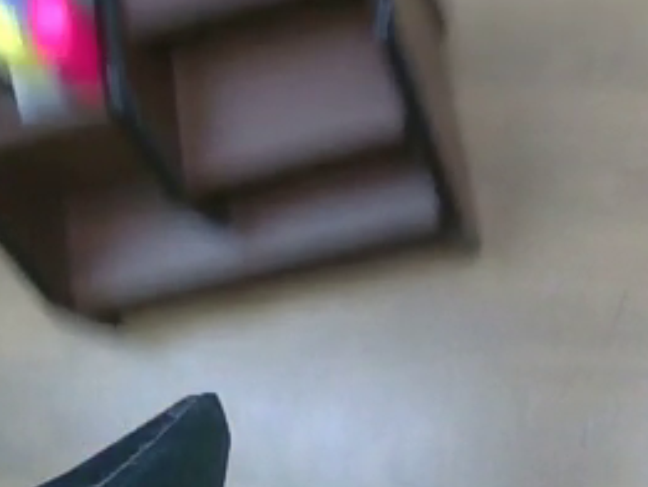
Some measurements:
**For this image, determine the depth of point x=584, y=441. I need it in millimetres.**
398 mm

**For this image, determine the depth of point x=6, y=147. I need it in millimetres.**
400 mm

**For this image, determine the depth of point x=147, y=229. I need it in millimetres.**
447 mm

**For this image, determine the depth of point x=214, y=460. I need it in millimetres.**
147 mm

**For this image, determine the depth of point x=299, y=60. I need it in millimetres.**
397 mm

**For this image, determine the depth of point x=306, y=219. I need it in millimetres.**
425 mm

